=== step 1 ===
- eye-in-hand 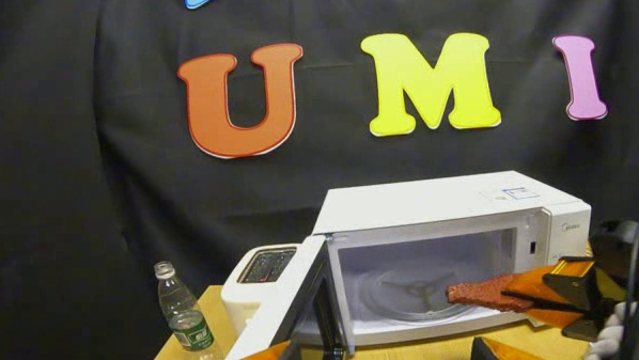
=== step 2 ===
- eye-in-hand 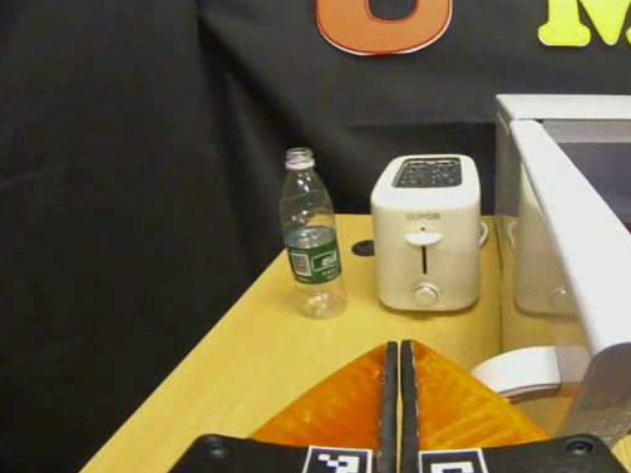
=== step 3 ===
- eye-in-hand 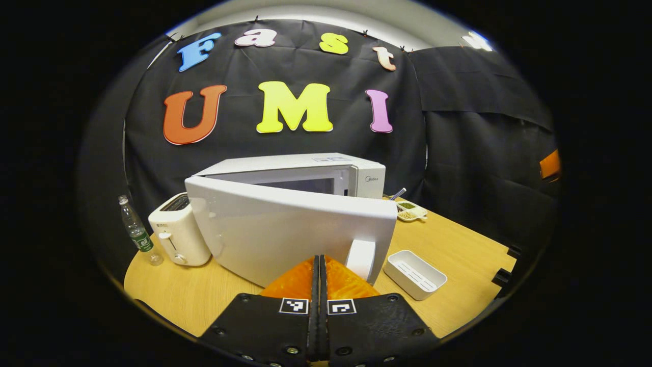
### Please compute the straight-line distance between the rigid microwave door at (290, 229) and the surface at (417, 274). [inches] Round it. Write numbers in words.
Twelve inches.

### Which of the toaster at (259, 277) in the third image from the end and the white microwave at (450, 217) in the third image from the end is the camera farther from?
The toaster.

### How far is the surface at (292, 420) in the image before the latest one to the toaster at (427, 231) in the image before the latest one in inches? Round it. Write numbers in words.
Thirteen inches.

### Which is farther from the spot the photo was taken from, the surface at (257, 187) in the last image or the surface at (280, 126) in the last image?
The surface at (280, 126) in the last image.

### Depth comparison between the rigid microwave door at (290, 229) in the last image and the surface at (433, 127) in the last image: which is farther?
The surface at (433, 127) in the last image.

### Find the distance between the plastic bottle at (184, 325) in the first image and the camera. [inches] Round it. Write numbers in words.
Seventeen inches.

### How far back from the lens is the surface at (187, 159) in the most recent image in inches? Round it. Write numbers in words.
Nineteen inches.

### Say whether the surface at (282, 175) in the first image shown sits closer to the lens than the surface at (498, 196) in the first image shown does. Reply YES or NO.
NO.

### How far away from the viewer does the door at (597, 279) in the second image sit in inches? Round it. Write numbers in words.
Four inches.

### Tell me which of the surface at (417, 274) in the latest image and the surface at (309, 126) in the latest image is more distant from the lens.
The surface at (309, 126) in the latest image.

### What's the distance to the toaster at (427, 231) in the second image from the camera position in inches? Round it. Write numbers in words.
Fifteen inches.

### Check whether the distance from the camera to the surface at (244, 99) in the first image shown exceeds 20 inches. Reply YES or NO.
YES.

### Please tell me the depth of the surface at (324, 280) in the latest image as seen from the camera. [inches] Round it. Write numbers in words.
Four inches.

